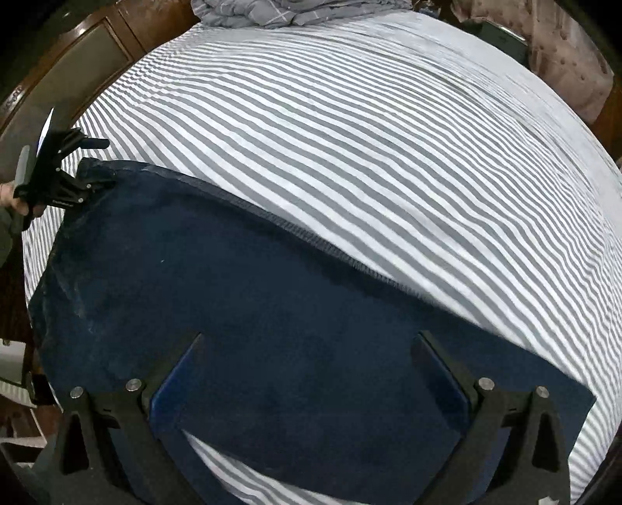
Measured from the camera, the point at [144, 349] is 18 cm away.
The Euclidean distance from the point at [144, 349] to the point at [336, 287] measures 19 cm.
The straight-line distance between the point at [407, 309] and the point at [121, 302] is 27 cm.
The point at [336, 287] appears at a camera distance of 19 cm.
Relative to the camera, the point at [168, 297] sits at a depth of 19 cm.
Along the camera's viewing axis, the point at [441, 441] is 14 cm out.
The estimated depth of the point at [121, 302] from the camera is 19 cm.
